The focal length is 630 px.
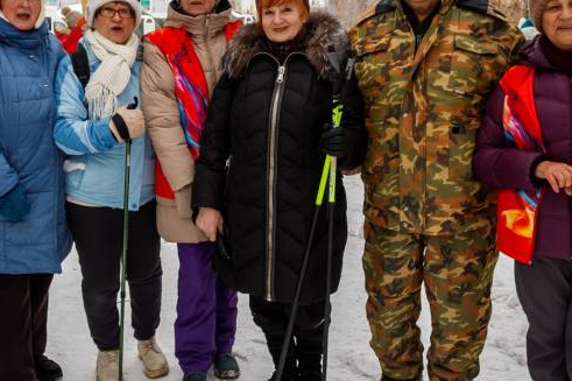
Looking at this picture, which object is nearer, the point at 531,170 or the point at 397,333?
the point at 531,170

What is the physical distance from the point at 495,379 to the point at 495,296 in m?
1.13

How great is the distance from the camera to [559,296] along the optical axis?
280 centimetres

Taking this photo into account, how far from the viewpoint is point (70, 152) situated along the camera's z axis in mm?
3000

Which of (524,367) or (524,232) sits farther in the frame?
(524,367)

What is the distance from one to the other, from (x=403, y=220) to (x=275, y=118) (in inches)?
30.7

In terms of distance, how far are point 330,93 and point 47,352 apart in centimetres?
237

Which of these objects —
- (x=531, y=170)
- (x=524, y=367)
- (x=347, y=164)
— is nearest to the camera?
(x=531, y=170)

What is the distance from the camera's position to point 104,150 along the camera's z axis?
309 centimetres

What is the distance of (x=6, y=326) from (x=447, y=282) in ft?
7.17

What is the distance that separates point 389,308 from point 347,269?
2.12 m

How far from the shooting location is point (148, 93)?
3.22 m

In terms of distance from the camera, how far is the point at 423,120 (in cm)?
300

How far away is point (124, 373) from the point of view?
11.7 feet

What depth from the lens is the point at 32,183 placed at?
9.78 feet

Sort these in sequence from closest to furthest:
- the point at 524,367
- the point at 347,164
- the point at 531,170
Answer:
the point at 531,170 < the point at 347,164 < the point at 524,367

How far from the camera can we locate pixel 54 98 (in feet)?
10.0

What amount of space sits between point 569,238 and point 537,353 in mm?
540

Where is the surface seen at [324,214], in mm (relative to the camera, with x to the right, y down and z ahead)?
(180, 121, 3226)

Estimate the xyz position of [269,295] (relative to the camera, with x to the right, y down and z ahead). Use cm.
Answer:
(-9, 51, 312)

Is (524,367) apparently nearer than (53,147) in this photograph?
No

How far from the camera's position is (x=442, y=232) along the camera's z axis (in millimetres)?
3055

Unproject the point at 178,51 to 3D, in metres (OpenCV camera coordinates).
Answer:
(-0.57, -0.73, 3.26)
